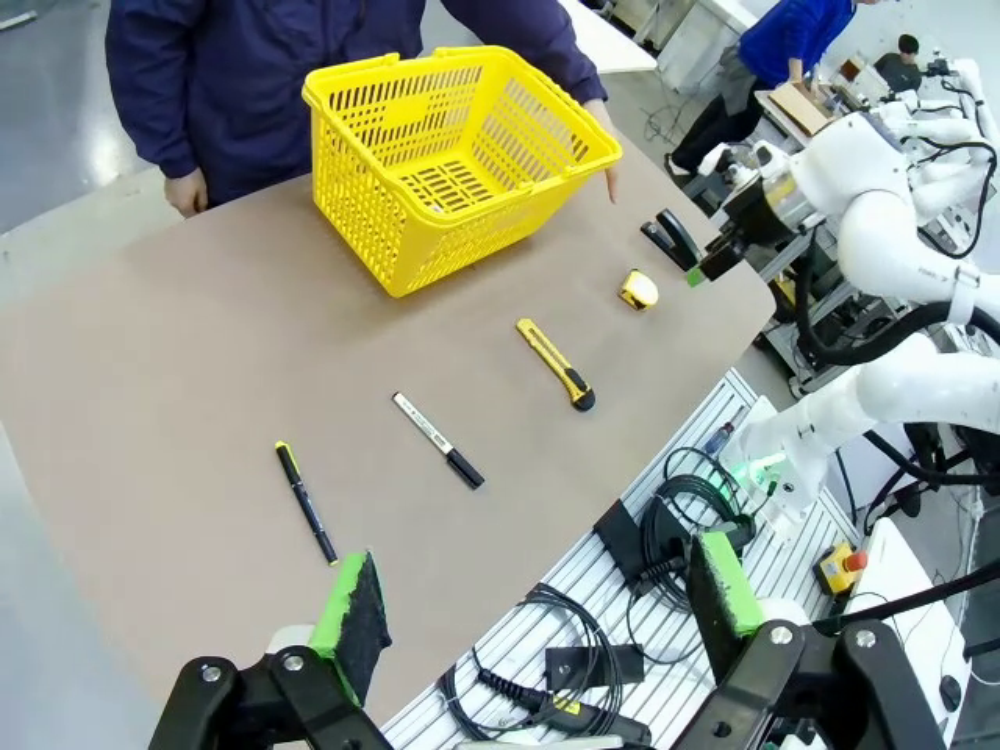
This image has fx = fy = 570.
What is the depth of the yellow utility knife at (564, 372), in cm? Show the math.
True size ~ 14.2 cm
Edges: (526, 319), (590, 408)
Apparent size = sqrt((590 - 526)**2 + (408 - 319)**2) = 110 px
Distance = focal length * true size / apparent size = 570 * 14.2 / 110 = 73.6 cm
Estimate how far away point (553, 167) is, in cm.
77.0
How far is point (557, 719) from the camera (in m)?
0.623
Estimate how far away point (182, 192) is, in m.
0.740
